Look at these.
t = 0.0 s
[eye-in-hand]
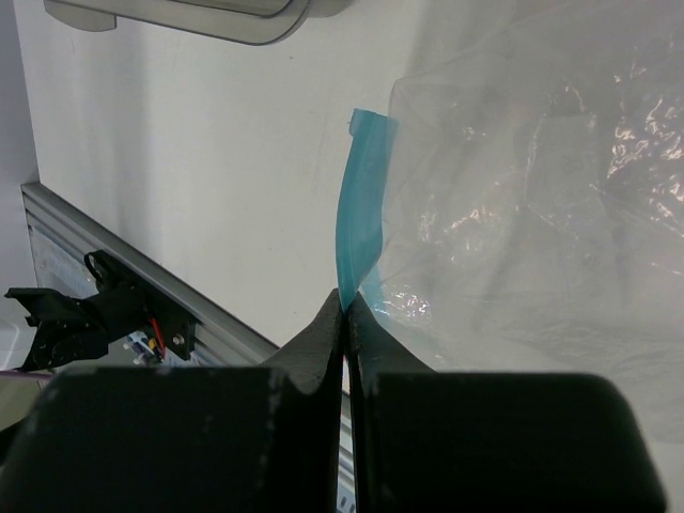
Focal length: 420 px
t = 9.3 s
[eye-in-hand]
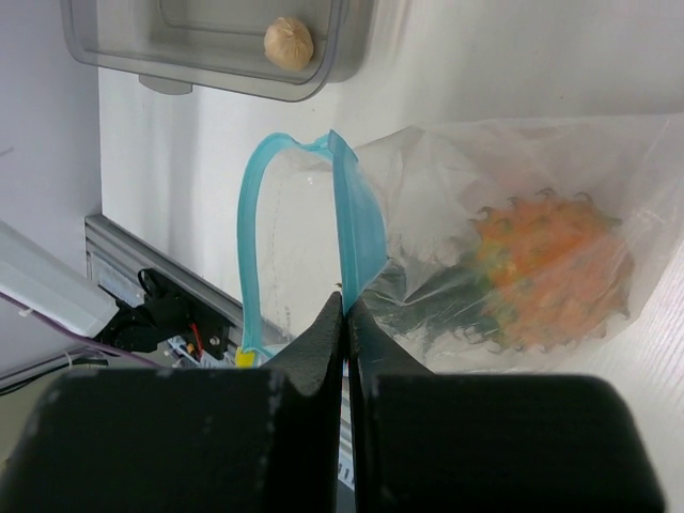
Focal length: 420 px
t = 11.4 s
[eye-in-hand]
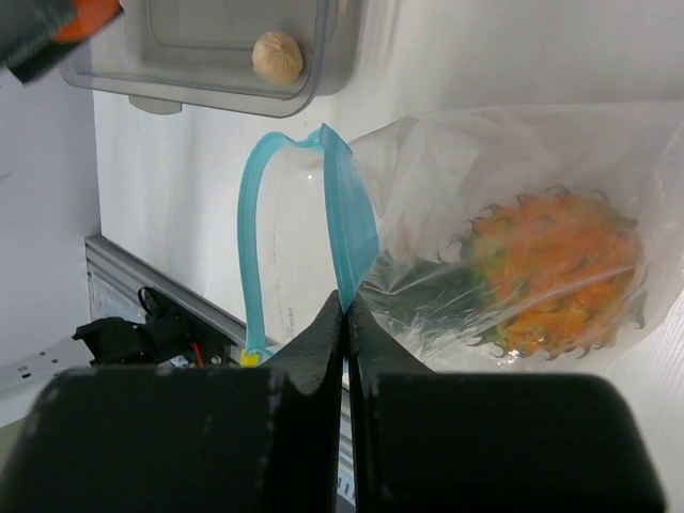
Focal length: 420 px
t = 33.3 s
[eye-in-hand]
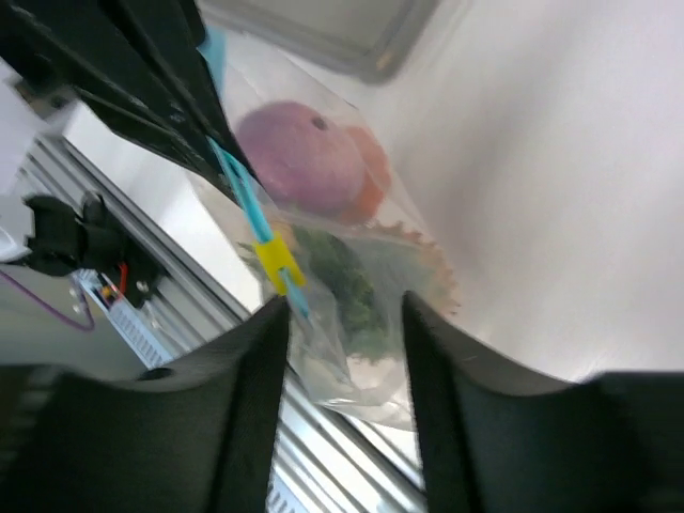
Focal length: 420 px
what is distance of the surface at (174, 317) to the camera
21.7 in
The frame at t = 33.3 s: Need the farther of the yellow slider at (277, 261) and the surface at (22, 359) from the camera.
the surface at (22, 359)
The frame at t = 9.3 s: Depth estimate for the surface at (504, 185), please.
13.1 in
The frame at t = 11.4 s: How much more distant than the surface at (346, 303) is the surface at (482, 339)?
7.8 in
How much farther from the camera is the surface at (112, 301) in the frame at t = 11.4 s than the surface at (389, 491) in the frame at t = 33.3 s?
14.1 in
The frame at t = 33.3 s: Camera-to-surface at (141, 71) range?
5.4 in
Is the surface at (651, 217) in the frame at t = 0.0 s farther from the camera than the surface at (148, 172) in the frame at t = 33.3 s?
nope
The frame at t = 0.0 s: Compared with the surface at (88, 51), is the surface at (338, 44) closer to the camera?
yep
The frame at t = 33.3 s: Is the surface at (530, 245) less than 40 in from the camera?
yep
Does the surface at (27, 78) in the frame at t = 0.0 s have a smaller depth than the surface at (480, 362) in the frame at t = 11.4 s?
nope
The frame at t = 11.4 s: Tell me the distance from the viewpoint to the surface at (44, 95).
25.3 in
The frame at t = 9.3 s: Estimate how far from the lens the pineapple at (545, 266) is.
11.9 in
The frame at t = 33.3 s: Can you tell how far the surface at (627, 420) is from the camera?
1.3 in
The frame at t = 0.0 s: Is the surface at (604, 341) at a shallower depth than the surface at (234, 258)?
yep
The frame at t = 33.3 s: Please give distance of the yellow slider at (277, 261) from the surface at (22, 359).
29.4 in
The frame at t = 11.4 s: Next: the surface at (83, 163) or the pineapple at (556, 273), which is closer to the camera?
the pineapple at (556, 273)
